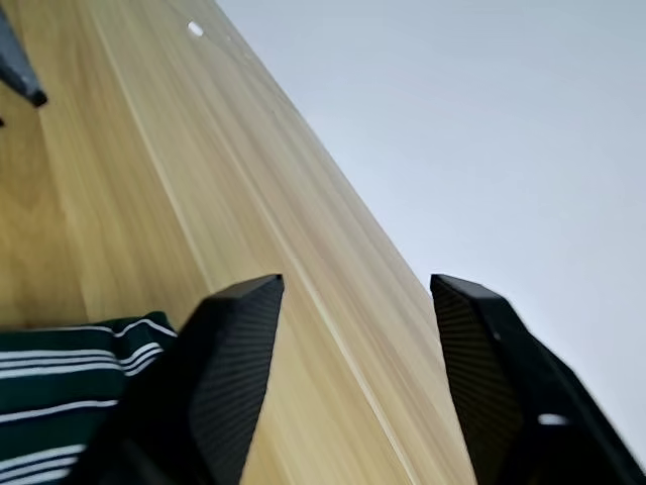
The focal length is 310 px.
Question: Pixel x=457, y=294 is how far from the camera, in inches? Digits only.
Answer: 3.0

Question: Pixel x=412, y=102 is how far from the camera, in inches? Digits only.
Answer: 21.4

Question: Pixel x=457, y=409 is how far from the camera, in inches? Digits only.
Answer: 3.2

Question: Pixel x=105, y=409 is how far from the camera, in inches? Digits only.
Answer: 5.8

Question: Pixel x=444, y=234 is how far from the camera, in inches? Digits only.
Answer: 21.7

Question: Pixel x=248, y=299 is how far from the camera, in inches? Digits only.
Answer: 2.9

